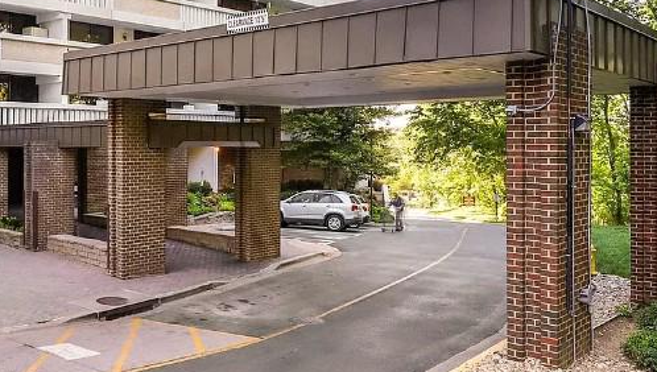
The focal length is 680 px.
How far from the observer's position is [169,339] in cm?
1058

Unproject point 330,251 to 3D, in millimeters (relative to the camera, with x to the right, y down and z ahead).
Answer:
(-27, 1904, 20800)

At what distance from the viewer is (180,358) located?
9613 mm

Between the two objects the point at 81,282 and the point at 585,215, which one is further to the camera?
the point at 81,282

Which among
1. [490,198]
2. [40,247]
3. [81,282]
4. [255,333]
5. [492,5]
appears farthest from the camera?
[490,198]

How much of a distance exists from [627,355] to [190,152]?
81.6 feet

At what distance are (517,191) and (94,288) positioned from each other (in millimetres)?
8730

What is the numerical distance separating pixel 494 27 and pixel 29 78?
22.3 metres

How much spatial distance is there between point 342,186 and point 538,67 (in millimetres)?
27559

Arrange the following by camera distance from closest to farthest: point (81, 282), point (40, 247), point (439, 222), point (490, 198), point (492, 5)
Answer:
1. point (492, 5)
2. point (81, 282)
3. point (40, 247)
4. point (439, 222)
5. point (490, 198)

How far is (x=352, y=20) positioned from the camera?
9164mm

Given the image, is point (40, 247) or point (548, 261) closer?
point (548, 261)

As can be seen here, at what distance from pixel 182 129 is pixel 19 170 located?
55.2 ft

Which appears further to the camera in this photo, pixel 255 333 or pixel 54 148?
pixel 54 148

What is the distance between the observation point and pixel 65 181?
18.3 m

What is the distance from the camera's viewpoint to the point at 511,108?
350 inches

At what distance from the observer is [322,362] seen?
387 inches

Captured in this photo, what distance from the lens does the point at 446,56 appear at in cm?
835

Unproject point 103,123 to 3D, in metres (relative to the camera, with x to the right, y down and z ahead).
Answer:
(-5.54, -1.53, 16.16)

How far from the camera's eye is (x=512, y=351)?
9.15 meters

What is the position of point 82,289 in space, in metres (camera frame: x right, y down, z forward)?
(-5.00, 2.13, 13.47)

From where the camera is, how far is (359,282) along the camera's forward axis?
16022mm

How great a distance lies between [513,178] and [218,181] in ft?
93.2
